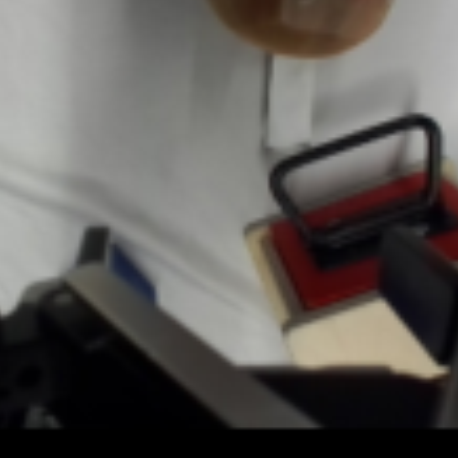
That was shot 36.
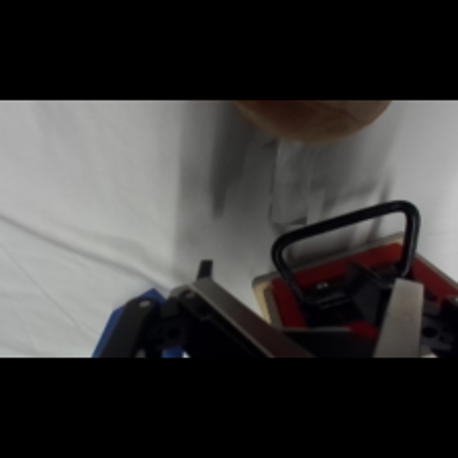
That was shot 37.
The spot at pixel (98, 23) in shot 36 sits 11.5 inches from the camera.
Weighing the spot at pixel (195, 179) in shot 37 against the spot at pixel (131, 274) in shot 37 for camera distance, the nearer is the spot at pixel (195, 179) in shot 37.
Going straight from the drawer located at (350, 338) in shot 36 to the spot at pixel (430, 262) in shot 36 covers 7.3 inches.
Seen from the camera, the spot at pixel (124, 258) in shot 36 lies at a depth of 15.0 inches.
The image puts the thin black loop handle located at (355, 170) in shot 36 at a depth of 14.9 inches.
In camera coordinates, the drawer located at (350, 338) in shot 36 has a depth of 12.2 inches.
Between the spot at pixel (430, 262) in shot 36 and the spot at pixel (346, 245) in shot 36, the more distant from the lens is the spot at pixel (346, 245) in shot 36.
